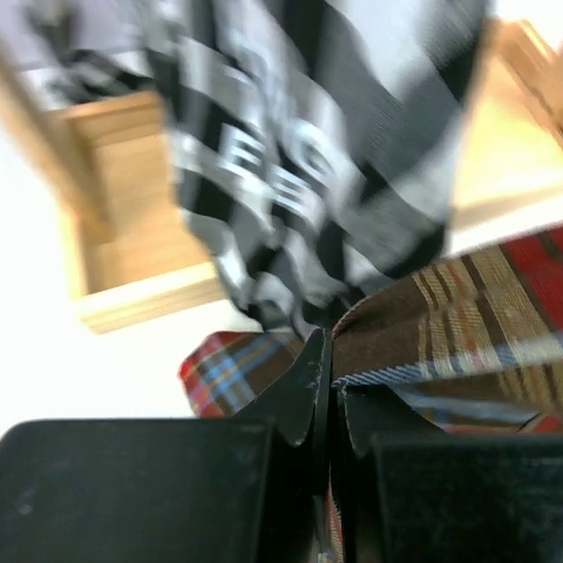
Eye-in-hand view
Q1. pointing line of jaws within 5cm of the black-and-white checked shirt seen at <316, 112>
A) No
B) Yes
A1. B)

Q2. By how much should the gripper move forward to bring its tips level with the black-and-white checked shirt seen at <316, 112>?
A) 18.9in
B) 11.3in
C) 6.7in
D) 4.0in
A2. D)

